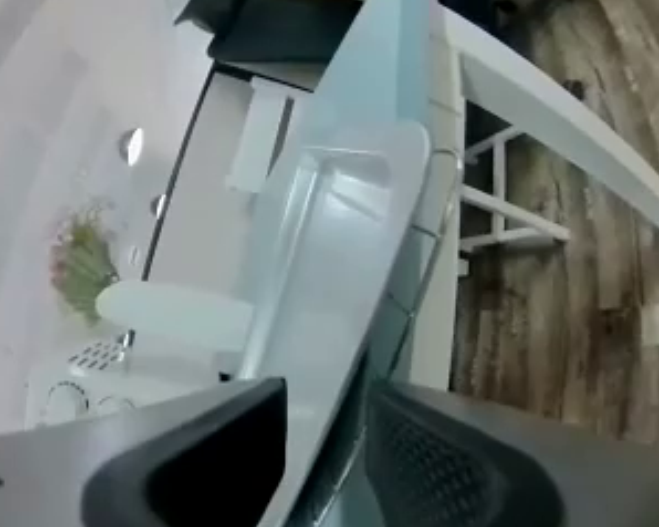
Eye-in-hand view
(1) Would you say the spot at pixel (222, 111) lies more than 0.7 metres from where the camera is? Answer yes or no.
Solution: yes
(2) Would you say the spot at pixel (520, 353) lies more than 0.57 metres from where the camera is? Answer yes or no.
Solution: yes
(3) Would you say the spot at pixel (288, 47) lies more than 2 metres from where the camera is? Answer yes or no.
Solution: no
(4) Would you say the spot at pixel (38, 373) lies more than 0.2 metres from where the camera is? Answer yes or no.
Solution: yes
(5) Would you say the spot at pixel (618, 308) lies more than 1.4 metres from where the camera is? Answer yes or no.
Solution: no
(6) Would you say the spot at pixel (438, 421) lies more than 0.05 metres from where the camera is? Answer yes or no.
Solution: yes
